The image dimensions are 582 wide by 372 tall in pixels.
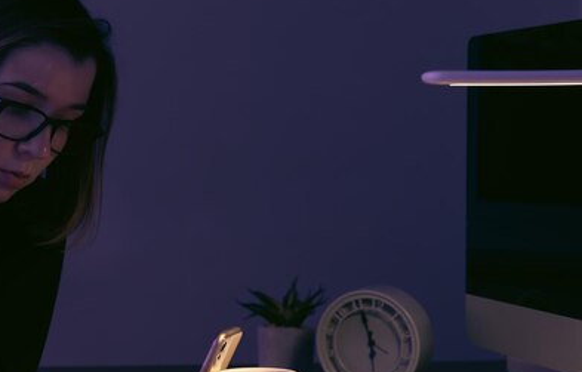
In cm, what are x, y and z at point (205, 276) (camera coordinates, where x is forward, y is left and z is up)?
(231, 17, -18)

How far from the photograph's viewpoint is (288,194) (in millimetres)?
2323

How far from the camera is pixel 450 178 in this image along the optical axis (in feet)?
7.77

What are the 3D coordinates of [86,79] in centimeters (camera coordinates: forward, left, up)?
(157, 28, 14)

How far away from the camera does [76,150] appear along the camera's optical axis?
1.75m

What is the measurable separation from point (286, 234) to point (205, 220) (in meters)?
0.16

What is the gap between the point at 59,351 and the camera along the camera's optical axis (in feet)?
7.51

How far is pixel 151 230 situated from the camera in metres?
2.30

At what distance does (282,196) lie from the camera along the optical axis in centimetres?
232

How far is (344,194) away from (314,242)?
111 mm

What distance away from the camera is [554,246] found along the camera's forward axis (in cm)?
164

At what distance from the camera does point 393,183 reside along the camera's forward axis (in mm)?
2349

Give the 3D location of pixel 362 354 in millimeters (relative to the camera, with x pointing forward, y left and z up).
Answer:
(1876, -114, -271)

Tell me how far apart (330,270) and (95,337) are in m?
0.49

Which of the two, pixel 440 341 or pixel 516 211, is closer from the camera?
pixel 516 211

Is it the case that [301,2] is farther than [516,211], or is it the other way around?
[301,2]

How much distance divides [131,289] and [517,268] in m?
0.86

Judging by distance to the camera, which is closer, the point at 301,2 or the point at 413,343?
the point at 413,343

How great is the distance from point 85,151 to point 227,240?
1.97 ft

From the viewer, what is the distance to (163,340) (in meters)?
2.30

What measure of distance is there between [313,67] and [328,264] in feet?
1.28
